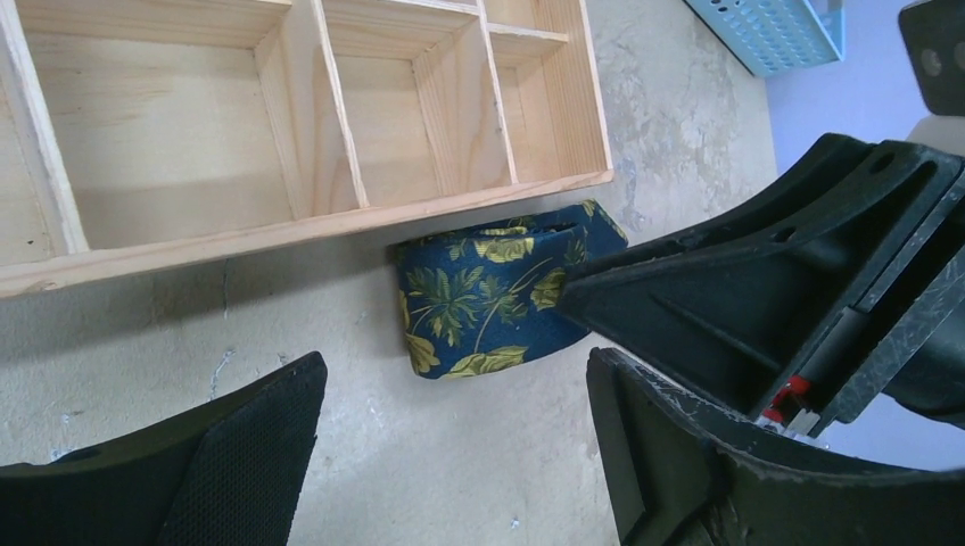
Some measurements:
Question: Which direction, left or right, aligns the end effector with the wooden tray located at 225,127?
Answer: left

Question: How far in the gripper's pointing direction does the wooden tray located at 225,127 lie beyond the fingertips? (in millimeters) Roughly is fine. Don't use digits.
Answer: eighty-four millimetres

